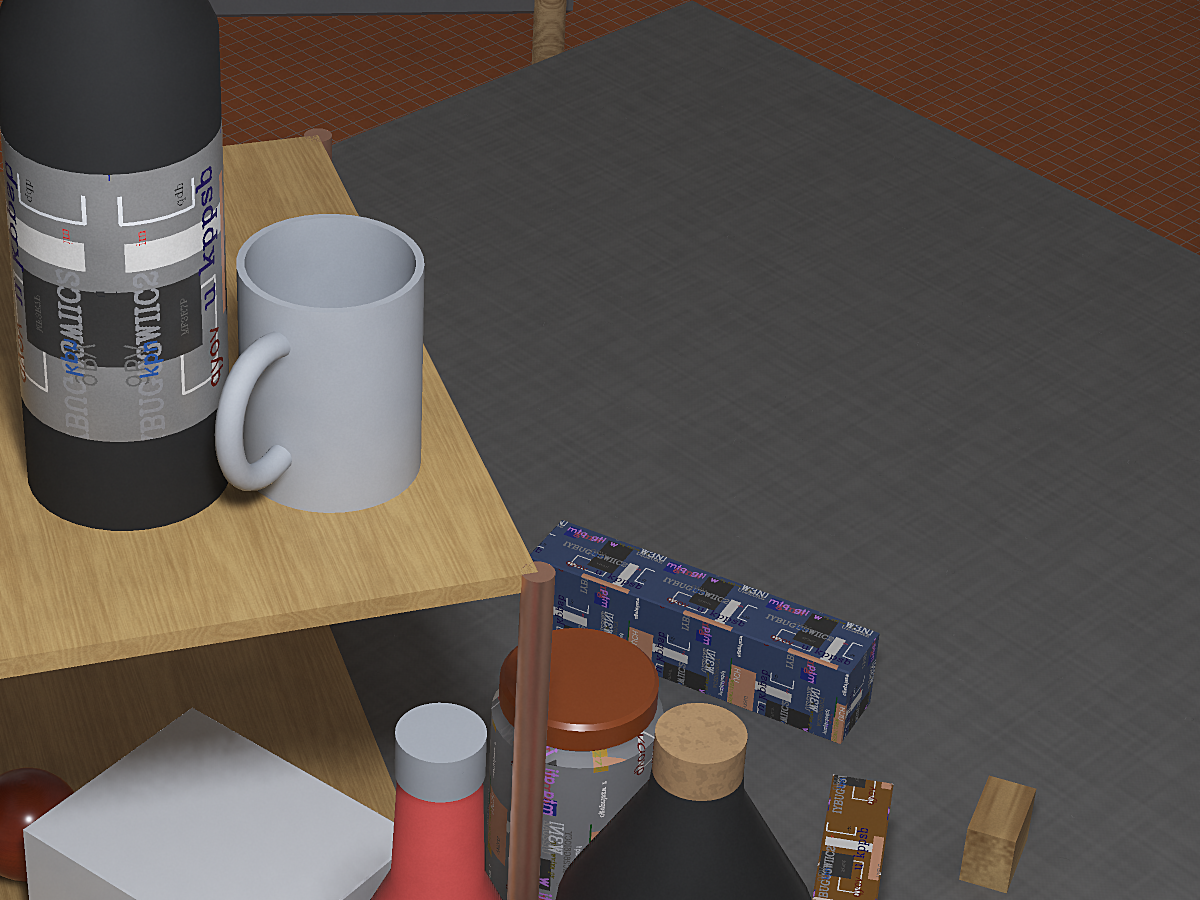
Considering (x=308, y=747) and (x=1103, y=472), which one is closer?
(x=308, y=747)

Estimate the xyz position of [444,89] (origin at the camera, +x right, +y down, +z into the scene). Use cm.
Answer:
(-20.1, -46.6, 377.7)

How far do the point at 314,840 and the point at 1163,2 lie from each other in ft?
10.126

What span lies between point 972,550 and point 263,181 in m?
0.471

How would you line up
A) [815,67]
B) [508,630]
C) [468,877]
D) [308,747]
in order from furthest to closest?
1. [815,67]
2. [508,630]
3. [308,747]
4. [468,877]

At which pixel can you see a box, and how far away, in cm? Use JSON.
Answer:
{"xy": [715, 631], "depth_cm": 141.9}

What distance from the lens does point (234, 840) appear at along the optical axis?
49.00 inches

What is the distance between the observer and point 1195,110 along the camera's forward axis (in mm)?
3832

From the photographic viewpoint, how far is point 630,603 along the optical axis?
1437 mm

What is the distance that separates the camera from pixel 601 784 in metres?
1.245

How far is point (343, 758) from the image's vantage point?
1379mm

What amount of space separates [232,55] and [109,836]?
8.802ft

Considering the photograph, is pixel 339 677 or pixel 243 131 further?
pixel 243 131

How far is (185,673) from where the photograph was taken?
4.673 feet

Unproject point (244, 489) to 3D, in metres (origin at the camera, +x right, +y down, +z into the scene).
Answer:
(-0.128, 0.014, 1.055)

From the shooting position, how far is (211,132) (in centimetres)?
100.4

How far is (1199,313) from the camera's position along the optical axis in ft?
5.764

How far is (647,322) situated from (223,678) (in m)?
0.408
